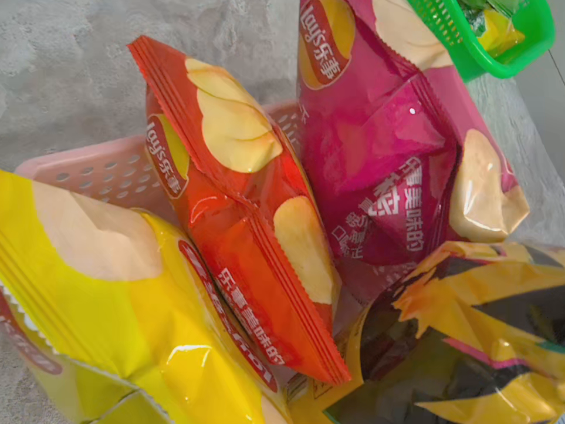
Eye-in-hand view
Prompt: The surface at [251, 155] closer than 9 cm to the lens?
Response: no

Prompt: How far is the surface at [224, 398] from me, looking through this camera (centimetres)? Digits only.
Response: 12

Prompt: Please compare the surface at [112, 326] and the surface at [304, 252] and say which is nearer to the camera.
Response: surface at [112, 326]

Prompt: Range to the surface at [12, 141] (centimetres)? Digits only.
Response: 29

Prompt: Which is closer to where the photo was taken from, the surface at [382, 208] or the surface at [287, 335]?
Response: surface at [287, 335]

